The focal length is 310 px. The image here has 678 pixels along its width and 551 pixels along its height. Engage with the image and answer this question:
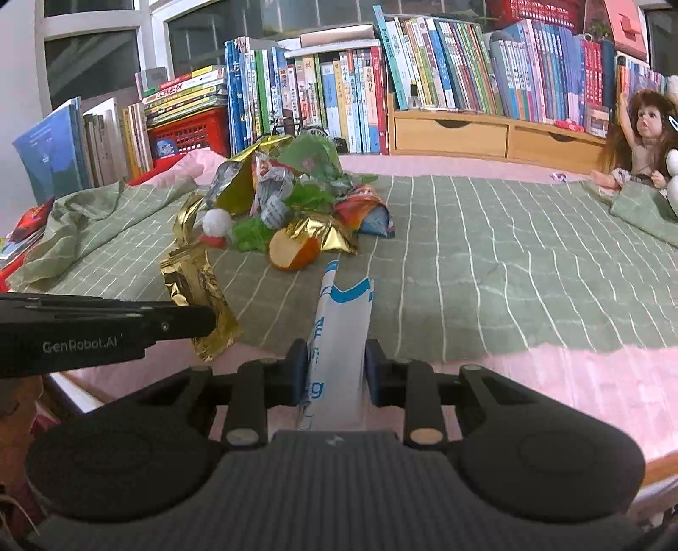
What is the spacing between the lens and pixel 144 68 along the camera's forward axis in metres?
0.731

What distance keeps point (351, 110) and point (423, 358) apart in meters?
0.587

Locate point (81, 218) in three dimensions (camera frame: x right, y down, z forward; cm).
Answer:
(-40.3, -8.2, 37.9)

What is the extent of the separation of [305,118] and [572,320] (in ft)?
2.065

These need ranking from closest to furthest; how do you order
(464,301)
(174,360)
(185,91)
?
1. (174,360)
2. (464,301)
3. (185,91)

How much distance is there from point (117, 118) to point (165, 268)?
24.50 inches

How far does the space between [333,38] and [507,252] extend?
568mm

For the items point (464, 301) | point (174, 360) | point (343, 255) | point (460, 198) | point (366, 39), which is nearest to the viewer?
point (174, 360)

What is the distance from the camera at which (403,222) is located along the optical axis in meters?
0.331

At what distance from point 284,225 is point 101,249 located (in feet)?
0.952

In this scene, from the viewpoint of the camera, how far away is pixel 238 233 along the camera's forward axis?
297mm

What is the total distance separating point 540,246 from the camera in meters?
0.269

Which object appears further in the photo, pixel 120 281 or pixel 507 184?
pixel 507 184

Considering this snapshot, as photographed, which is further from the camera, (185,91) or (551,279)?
(185,91)

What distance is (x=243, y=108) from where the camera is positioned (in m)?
0.615

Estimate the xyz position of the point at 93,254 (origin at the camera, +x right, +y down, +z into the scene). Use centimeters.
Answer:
(-34.2, -2.3, 35.2)

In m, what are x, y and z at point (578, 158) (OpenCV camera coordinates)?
(0.504, -0.232, 0.482)

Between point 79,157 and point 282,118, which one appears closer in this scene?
point 79,157

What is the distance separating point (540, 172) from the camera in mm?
477

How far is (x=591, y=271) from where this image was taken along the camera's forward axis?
0.225 m

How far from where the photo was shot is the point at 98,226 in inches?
15.23

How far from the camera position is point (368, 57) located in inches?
21.05
